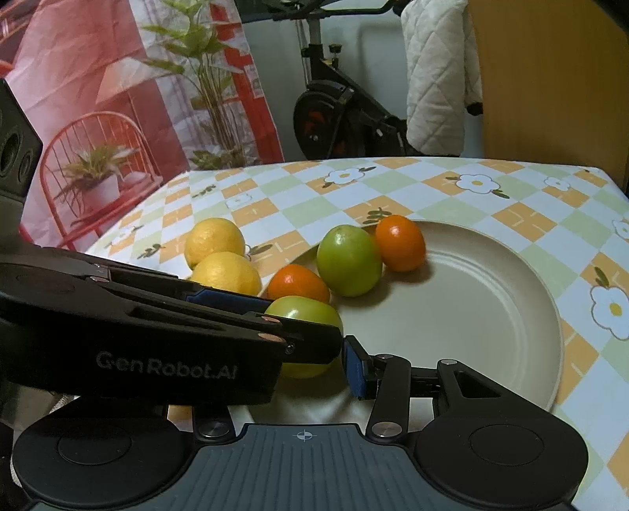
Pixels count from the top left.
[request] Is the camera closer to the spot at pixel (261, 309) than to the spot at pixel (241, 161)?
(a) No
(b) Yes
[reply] (b)
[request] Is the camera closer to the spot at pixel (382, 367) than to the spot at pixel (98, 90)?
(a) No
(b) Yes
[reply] (b)
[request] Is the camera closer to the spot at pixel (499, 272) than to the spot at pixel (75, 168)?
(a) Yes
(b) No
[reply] (a)
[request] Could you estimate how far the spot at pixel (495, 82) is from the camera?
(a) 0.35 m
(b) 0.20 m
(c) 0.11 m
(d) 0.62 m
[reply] (a)
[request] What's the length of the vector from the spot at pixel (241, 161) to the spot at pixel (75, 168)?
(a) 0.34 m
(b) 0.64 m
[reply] (b)
